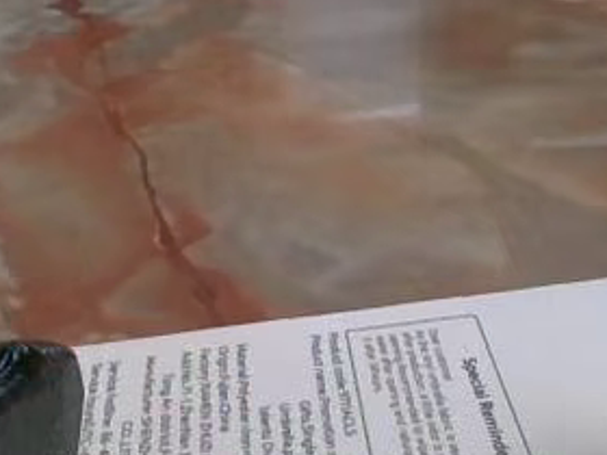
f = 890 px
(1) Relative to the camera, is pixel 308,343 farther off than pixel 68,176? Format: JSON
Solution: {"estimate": false}
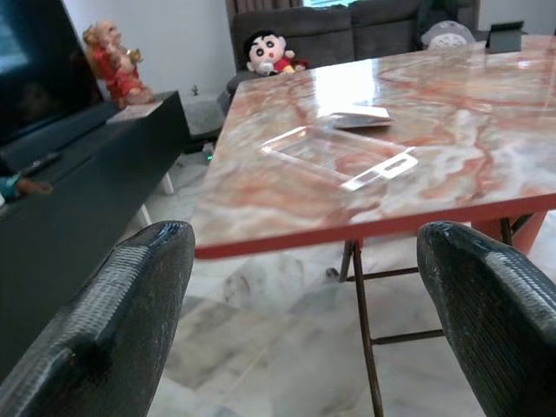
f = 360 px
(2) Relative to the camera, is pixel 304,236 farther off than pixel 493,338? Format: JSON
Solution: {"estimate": true}
